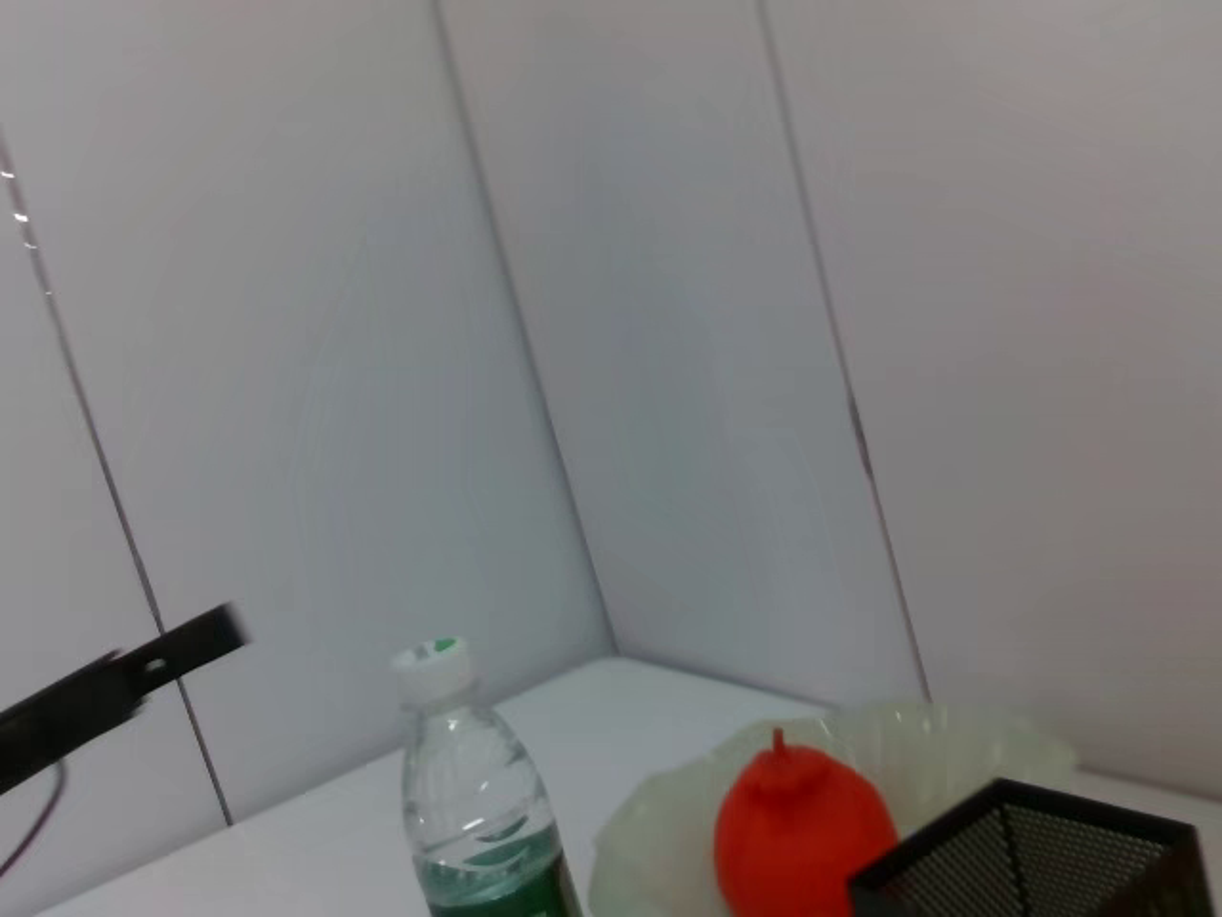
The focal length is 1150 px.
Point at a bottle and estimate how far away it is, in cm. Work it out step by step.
Pixel: (478, 803)
Opposite edges: (402, 807), (535, 769)
Size in the image = sqrt((535 - 402)^2 + (807 - 769)^2) = 138 px
Real size ≈ 5.5 cm
Depth = focal length * real size / size in the image = 1150 * 5.5 / 138 = 45.8 cm
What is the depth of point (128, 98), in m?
0.83
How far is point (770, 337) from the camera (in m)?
0.70
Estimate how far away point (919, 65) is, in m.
0.55
